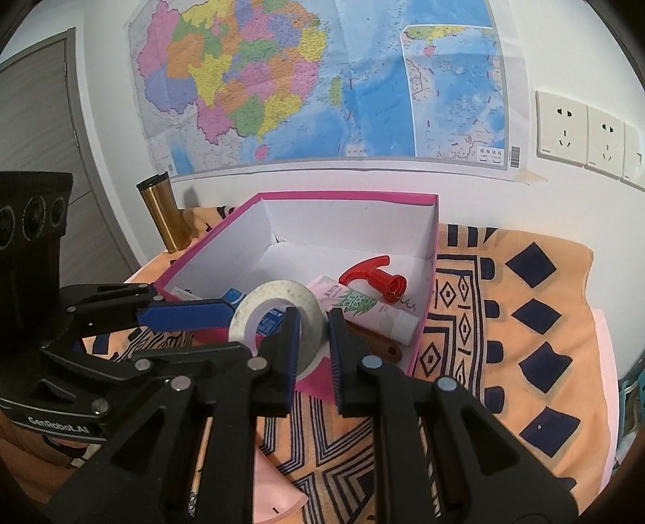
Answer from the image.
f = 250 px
Operator: the surface at <496, 259> vs the surface at <244, 187>, which is further away
(A) the surface at <244, 187>
(B) the surface at <496, 259>
Robot: (A) the surface at <244, 187>
Operator: Which of the coloured map at <314, 77> or the gold tumbler at <163, 216> is the shorter distance from the camera?
(A) the coloured map
(B) the gold tumbler
Robot: (A) the coloured map
Operator: What distance separates the gold tumbler at <163, 216> from the coloured map at <314, 77>?
(A) 44.0 cm
(B) 88.3 cm
Robot: (A) 44.0 cm
Operator: what's the real distance the surface at <220, 137> to the surface at <496, 259>
(A) 78.4 cm
(B) 113.6 cm
(C) 54.1 cm
Robot: (C) 54.1 cm
Operator: What's the z-distance of the surface at <299, 43> from the camera?
(A) 3.9 cm
(B) 7.5 cm
(C) 14.2 cm
(D) 27.0 cm
Robot: (D) 27.0 cm
Operator: Estimate how far from the lens the surface at <231, 66> is.
(A) 34.1 cm
(B) 71.6 cm
Robot: (A) 34.1 cm
Operator: What's the straight distance from the surface at <231, 66> over to the surface at <205, 98>?
(A) 10.5 cm
(B) 5.8 cm
Robot: (A) 10.5 cm
Operator: Next: the surface at <220, 137> or the surface at <360, 44>, which is closer to the camera?
(A) the surface at <220, 137>
(B) the surface at <360, 44>
Robot: (B) the surface at <360, 44>
